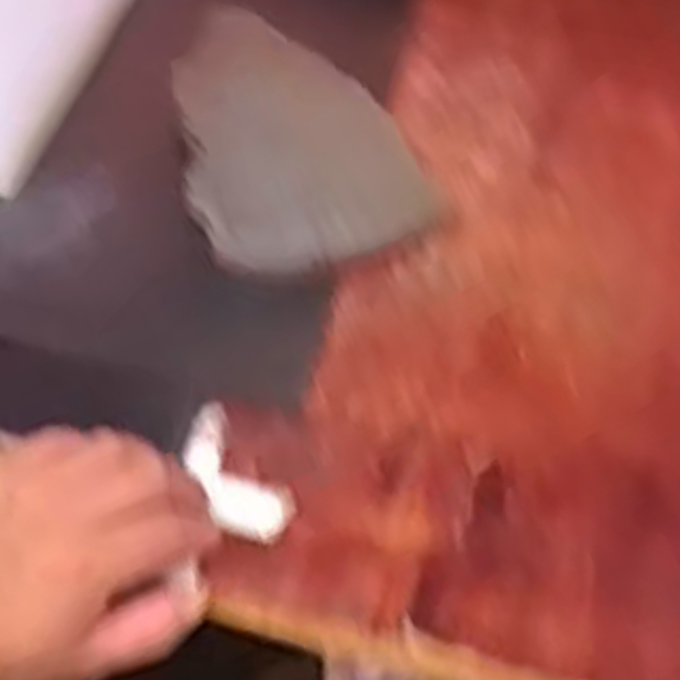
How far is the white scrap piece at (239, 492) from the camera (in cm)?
59.6
